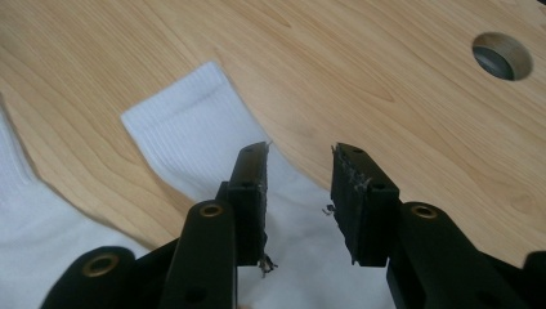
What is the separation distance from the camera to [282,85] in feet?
0.657

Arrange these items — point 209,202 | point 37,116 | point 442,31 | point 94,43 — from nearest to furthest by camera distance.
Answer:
point 209,202
point 37,116
point 94,43
point 442,31

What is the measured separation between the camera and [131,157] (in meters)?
0.173

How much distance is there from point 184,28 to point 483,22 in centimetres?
25.1

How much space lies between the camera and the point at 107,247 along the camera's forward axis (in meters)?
0.060

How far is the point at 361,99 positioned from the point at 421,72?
0.190 ft

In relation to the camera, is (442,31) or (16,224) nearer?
(16,224)

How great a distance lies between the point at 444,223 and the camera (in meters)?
0.066

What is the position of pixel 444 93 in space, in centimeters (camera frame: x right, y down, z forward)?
(13.0, -4.6, 20.9)

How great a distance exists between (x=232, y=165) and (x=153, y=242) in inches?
2.46

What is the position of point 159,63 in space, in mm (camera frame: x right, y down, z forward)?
(-81, -65, 199)

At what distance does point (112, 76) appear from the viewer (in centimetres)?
19.3

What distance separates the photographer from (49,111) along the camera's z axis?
180 mm

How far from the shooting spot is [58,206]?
0.156m

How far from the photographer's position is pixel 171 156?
6.89 inches

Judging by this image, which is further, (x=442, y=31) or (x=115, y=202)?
(x=442, y=31)

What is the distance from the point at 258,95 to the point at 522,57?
22.6 cm

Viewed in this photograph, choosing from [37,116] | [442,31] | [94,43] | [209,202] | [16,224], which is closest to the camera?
[209,202]

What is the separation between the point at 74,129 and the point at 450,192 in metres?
0.245

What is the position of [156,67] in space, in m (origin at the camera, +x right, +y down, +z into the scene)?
(-0.082, -0.062, 0.198)

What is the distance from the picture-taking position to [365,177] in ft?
0.259

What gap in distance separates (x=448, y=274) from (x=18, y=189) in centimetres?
20.6

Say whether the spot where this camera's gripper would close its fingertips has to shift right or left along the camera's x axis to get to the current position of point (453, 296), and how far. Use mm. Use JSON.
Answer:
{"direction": "right", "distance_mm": 22}

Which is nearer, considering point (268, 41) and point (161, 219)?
point (161, 219)

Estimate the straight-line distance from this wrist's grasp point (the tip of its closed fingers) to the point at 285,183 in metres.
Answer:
0.063

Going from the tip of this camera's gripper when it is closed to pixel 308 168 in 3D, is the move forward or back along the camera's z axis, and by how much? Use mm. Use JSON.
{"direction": "forward", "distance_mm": 67}

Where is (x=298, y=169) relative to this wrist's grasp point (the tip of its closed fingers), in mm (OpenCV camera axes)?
(7, 3, 66)
